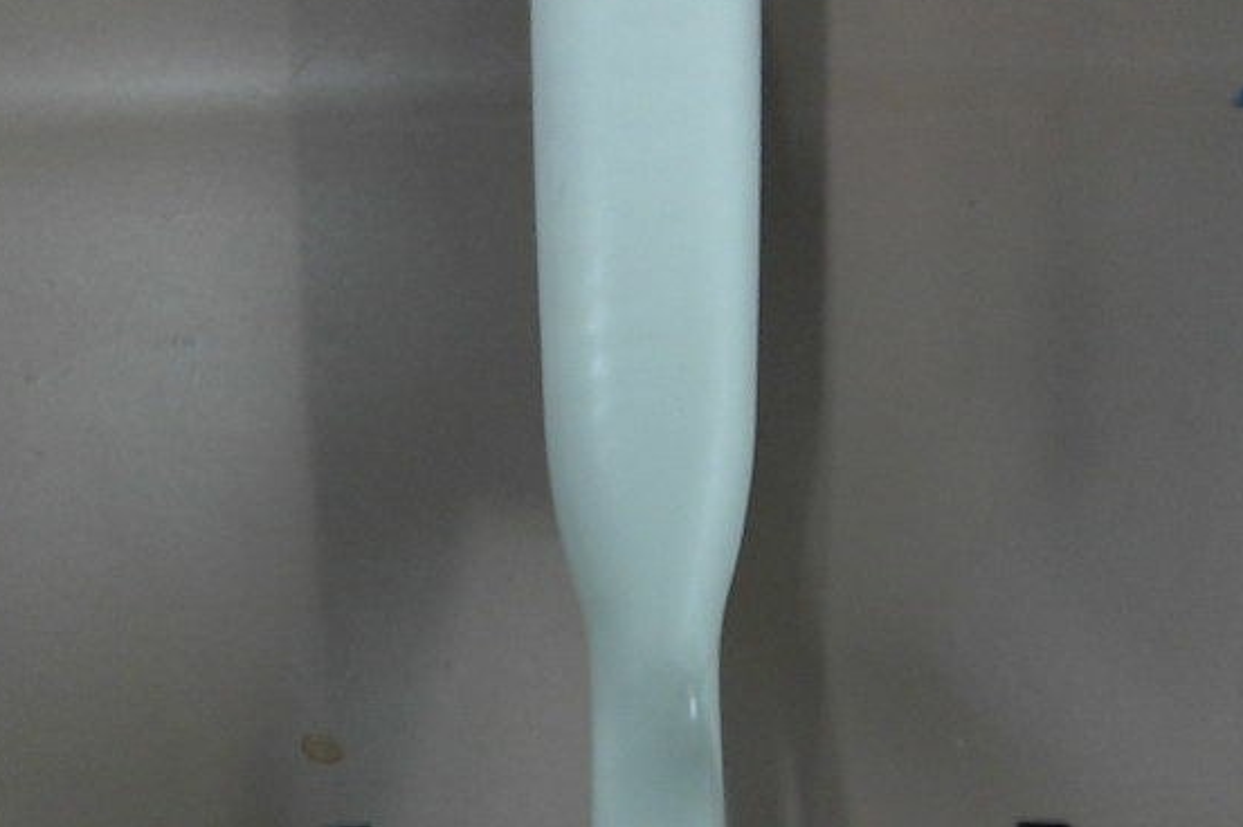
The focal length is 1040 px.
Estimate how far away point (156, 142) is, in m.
0.23
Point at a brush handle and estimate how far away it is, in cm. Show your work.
Location: (643, 14)
Endpoints: (551, 469), (749, 469)
Apparent size = 749 - 551 = 198 px
Real size ≈ 3.6 cm
Depth = focal length * real size / apparent size = 1040 * 3.6 / 198 = 18.9 cm
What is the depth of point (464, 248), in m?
0.24
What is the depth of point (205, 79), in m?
0.23
